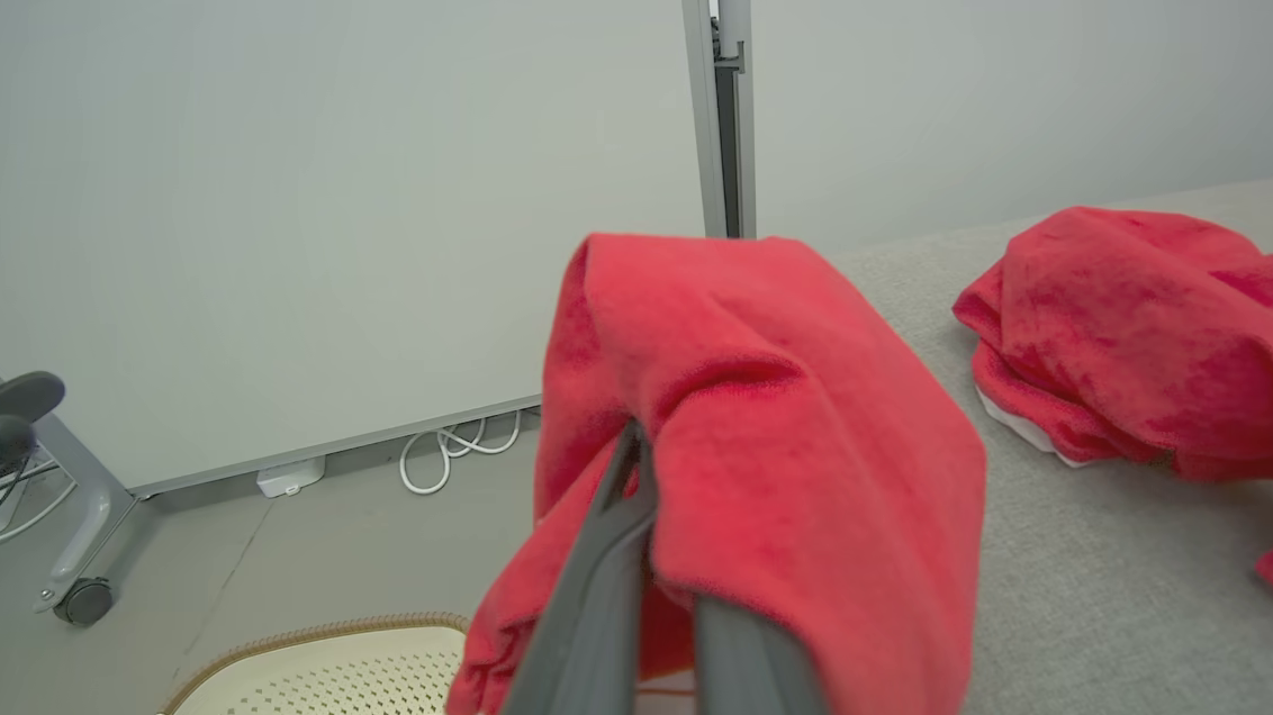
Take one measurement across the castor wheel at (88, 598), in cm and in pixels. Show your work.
Real size ≈ 6.8 cm
Endpoints: (69, 623), (105, 579)
Apparent size = √((105 - 69)² + (623 - 579)²) = 57 px
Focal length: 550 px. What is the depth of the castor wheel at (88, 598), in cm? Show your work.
Depth = focal length × real size / apparent size = 550 × 6.8 / 57 = 65.6 cm
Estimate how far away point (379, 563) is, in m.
0.736
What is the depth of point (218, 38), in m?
0.530
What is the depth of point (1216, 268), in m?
0.220
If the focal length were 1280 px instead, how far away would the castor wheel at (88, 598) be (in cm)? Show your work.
Depth = focal length × real size / apparent size = 1280 × 6.8 / 57 = 152.7 cm
